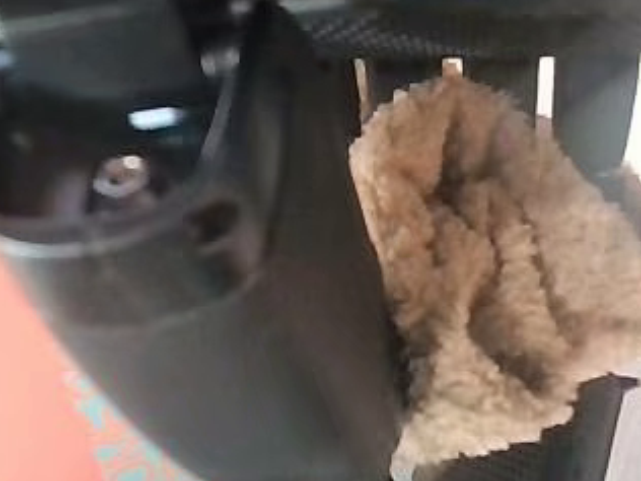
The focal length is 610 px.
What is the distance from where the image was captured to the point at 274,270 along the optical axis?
7.0 centimetres

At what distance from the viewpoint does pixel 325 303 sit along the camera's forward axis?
0.081 meters

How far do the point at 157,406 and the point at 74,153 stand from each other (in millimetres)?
30

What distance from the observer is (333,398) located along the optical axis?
0.089 metres

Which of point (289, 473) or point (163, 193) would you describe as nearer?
point (163, 193)

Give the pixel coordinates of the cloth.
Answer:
(504, 268)

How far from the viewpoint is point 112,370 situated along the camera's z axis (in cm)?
7.2

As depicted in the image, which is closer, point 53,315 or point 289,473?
point 53,315

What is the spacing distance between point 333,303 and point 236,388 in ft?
0.053

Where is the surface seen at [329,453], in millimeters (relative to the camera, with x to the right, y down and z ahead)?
(1, 31, 93)

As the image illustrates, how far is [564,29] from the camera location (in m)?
0.074

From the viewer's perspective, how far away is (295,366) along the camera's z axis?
0.260 ft

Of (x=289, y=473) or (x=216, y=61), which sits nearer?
(x=216, y=61)

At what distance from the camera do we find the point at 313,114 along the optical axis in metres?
0.071

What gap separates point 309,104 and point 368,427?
53 millimetres

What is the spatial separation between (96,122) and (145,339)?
2.3 cm

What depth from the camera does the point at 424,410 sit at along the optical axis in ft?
0.319

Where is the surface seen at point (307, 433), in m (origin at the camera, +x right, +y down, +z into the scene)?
(-0.002, 0.027, 0.088)
